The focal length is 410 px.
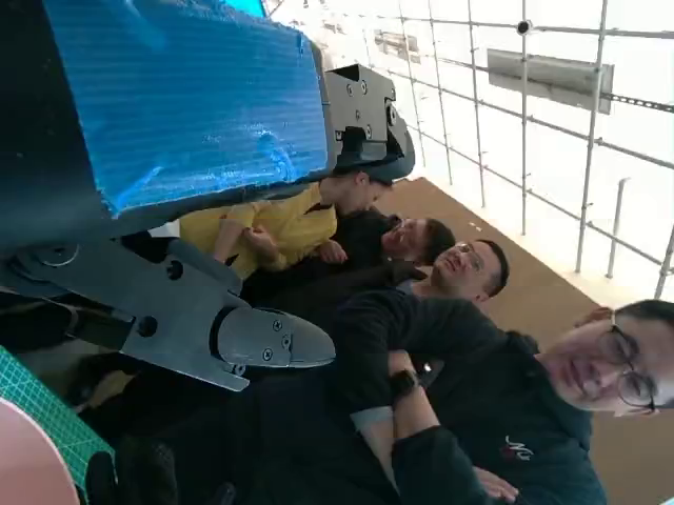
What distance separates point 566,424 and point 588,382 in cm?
7.6

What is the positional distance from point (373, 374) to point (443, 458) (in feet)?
0.482

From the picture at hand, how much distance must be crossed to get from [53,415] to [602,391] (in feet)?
2.389

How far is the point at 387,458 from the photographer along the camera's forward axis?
21.82 inches

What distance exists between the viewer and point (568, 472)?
1.905ft

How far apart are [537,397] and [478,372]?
0.095 meters

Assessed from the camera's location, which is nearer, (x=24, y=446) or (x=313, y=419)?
(x=24, y=446)

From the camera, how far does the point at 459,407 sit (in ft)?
2.174

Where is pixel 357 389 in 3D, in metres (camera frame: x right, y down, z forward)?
(0.032, 0.197, 0.603)

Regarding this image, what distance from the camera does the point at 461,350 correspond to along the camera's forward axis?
28.61 inches

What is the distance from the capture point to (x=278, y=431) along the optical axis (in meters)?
0.639

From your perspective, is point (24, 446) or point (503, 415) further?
point (503, 415)

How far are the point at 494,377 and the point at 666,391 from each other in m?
0.229

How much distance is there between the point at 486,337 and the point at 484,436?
0.175 meters

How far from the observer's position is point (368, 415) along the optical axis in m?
0.585

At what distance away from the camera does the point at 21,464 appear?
29.7 cm

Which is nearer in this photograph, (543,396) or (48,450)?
(48,450)

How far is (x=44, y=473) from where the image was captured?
304 millimetres

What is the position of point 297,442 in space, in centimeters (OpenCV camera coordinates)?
(-5.7, 28.1, 61.6)

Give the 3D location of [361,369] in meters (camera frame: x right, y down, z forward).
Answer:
(0.039, 0.171, 0.614)

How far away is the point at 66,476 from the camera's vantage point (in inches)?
12.20
